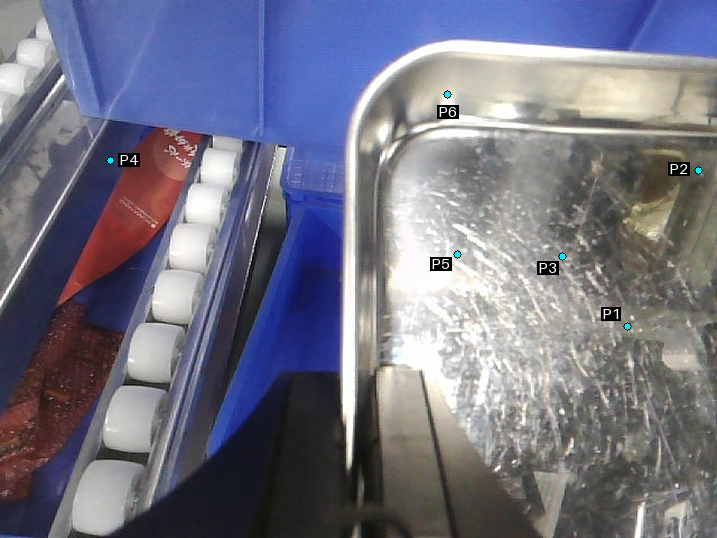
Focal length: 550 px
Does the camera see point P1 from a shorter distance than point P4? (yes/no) yes
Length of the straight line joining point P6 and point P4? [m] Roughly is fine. Around 0.27 metres.
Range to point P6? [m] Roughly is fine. Its depth is about 0.17 metres.
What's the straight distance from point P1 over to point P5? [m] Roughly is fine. Straight line: 0.06 metres.
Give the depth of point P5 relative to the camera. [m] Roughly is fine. It's about 0.16 metres away.
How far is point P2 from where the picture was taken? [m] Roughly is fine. The camera is 0.19 metres from point P2.
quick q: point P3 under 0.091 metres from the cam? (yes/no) no
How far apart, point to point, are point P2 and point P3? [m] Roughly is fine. About 0.06 metres apart.
